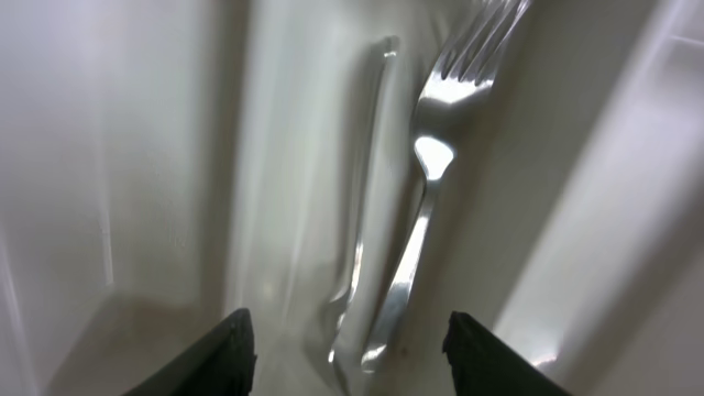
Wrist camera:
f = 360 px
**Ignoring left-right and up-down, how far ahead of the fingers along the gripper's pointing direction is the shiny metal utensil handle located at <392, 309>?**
About 7.7 centimeters, forward only.

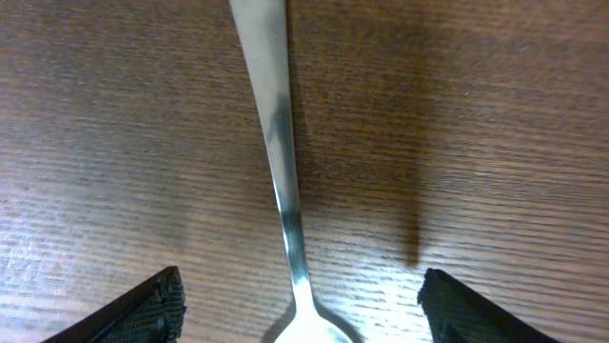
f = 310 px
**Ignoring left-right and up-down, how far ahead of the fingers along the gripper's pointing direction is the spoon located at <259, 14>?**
About 3.0 centimeters, forward only.

